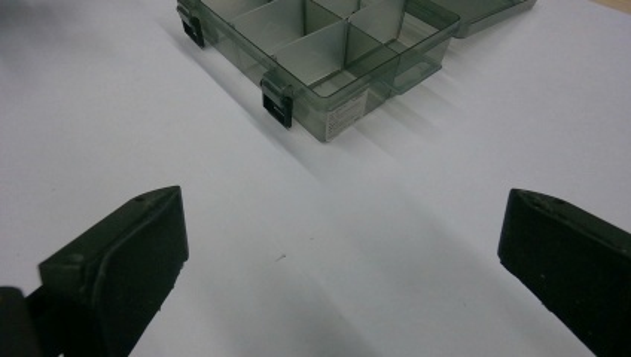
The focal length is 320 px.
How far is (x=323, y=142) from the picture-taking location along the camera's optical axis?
8.40 inches

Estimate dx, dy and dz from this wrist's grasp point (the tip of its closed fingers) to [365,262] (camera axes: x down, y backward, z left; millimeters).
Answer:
(38, -57, -18)

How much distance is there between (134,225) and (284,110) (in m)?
0.150

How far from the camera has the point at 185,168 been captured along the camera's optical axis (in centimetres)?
20.3

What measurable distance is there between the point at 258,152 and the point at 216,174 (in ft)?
0.098

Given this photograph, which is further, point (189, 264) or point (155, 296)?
point (189, 264)

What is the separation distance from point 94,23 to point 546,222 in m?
0.369

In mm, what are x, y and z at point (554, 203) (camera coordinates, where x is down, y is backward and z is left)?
(6, -78, -58)

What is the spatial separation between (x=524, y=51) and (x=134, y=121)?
12.25 inches

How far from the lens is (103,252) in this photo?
57 mm

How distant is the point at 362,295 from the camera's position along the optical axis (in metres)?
0.160

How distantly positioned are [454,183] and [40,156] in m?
0.263

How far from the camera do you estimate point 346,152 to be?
0.209 meters

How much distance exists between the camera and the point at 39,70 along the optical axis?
255mm

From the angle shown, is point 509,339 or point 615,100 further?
point 615,100

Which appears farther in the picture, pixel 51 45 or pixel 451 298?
pixel 51 45

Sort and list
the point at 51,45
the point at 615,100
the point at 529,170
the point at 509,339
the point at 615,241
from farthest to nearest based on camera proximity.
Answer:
the point at 51,45
the point at 615,100
the point at 529,170
the point at 509,339
the point at 615,241

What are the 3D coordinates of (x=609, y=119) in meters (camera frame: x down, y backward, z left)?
(-0.041, -0.225, -0.206)

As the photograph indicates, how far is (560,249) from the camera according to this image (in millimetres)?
72

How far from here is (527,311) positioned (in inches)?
6.14

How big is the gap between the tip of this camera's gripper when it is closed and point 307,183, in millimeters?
85

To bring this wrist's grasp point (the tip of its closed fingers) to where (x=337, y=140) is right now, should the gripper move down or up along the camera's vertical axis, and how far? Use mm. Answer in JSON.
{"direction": "up", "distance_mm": 31}

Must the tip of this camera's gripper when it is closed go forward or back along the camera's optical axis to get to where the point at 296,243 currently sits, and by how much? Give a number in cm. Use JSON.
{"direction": "forward", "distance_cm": 6.3}

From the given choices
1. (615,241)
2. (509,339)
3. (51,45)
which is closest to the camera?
(615,241)

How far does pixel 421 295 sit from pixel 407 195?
0.188 feet

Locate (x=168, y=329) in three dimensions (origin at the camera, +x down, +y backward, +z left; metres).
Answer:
(0.072, -0.152, 0.069)

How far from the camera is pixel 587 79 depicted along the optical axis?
24.9 cm
